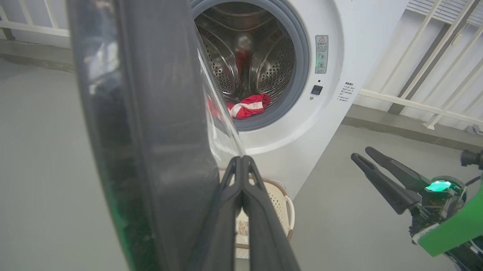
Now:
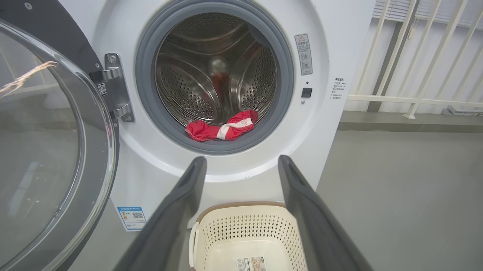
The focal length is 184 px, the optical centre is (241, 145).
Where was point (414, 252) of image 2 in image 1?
[382, 249]
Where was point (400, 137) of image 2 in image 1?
[411, 145]
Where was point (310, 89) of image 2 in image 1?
[320, 87]
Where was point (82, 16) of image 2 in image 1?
out of view
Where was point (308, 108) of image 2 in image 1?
[315, 104]
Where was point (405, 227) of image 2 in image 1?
[381, 227]
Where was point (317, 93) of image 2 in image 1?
[326, 93]
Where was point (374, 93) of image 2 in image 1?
[399, 95]
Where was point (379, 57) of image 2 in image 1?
[415, 58]
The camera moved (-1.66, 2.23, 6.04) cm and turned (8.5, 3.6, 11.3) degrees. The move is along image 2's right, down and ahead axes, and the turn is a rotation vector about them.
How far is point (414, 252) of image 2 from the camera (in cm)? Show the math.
Same point in image 1: (382, 249)
Lens distortion: too large to triangulate
Depth by eye ≈ 58.9 cm
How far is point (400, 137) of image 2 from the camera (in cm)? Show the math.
Same point in image 1: (411, 145)
Lens distortion: too large to triangulate
Depth by eye ≈ 139.0 cm
